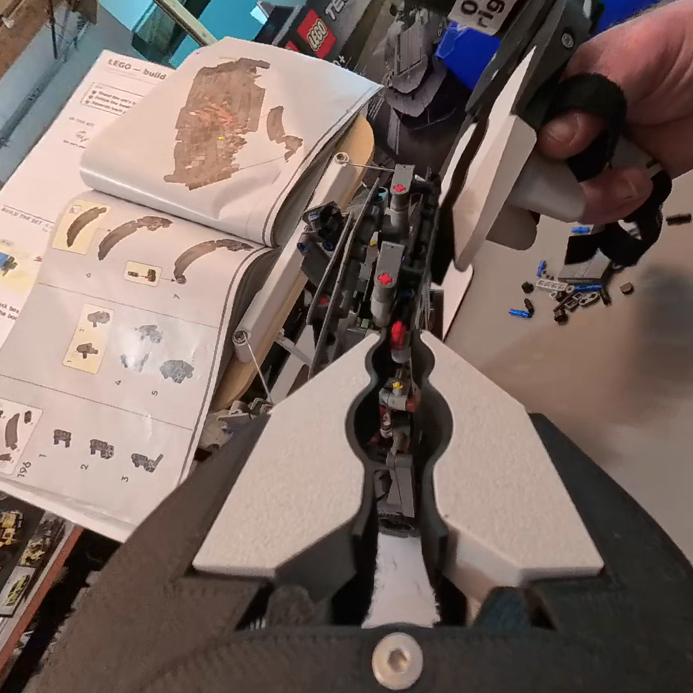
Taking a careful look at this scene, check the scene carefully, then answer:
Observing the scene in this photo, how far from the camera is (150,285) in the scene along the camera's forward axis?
370 mm

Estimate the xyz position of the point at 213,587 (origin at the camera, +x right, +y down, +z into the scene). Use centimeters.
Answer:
(-1.9, 3.6, 6.2)

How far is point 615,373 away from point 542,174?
165 millimetres

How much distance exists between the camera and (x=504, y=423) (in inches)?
3.41

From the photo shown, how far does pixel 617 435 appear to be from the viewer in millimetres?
246

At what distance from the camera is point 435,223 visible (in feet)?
0.582

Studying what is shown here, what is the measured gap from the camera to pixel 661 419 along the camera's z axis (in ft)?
0.755

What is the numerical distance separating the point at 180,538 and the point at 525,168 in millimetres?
191

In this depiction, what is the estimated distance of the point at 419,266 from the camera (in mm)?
163

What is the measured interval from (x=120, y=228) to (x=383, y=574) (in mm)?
375

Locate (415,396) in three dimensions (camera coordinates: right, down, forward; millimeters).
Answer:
(29, 20, 157)

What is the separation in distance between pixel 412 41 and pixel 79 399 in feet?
1.997

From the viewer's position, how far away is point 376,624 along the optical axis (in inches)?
12.54

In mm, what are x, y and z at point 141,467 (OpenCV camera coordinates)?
(-159, 99, 346)

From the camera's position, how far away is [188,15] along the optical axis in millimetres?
5539

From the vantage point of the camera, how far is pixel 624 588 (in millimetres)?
52
